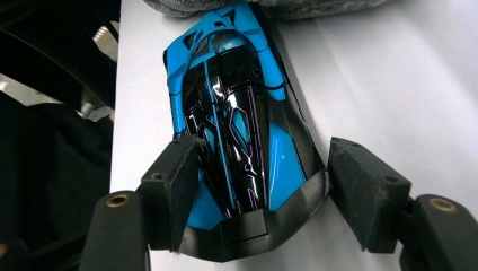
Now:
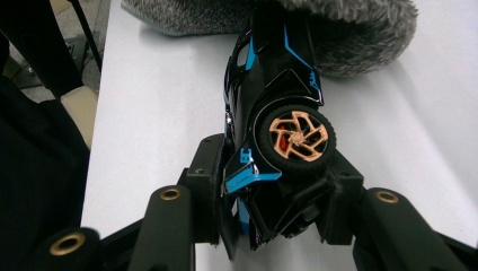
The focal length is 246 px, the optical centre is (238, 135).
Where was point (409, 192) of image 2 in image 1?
[434, 162]
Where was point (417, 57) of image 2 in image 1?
out of view
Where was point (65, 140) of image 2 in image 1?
hidden
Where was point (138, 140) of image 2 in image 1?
[146, 146]
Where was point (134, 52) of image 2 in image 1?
[140, 62]
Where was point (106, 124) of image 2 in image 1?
[122, 135]
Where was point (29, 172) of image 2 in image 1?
[89, 182]
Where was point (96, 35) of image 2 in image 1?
hidden
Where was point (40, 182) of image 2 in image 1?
[97, 189]
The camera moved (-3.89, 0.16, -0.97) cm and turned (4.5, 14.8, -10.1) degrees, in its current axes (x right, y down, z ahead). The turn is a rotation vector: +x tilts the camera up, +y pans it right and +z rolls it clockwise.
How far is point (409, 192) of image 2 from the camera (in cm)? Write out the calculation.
In image 1: (434, 162)
Lens distortion: small
Corrected for the turn = (434, 162) rotated by (-4.5, -14.8, 10.1) degrees = (341, 201)
Shift in x = 341 - 409 = -68 px
Pixels from centre = 341 - 238 = 103 px
Depth = (focal length * move right - pixels from centre * move ahead) / shift = (246 * (-3.89) - 103 * (-0.97)) / (-68) = (-956.94 - (-99.91)) / (-68) = -857.03 / (-68) = 12.6 cm
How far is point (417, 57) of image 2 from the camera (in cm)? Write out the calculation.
In image 1: out of view, so can't triangulate
Depth by eye ≈ 17.3 cm
